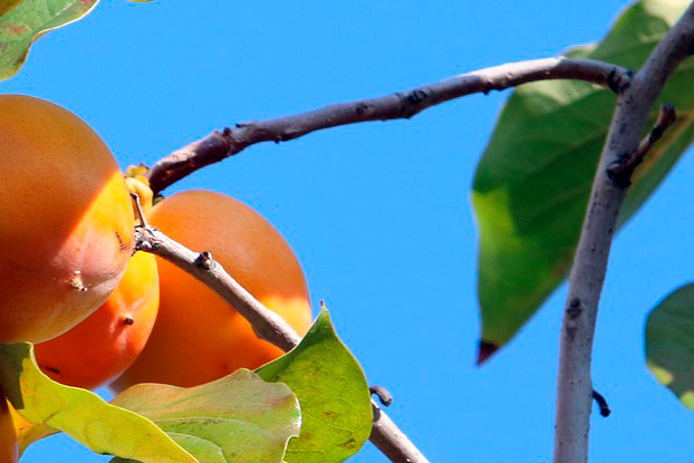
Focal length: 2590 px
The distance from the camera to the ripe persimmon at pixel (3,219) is 623 mm.
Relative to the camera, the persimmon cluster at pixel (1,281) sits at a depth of 630 mm.
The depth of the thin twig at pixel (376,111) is 762 mm.
